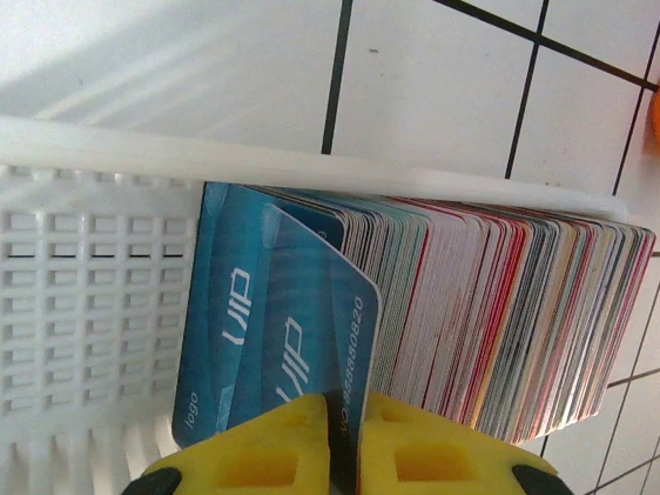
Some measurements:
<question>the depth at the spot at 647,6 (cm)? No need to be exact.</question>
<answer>24 centimeters.</answer>
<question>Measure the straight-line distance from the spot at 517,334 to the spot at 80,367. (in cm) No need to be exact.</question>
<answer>13 centimeters.</answer>
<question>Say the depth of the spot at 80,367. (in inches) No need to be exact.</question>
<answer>5 inches.</answer>
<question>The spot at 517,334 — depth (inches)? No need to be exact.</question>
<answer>6 inches.</answer>
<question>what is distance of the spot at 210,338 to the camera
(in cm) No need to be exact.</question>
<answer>13 centimeters.</answer>
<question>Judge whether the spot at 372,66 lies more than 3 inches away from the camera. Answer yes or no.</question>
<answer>Yes.</answer>
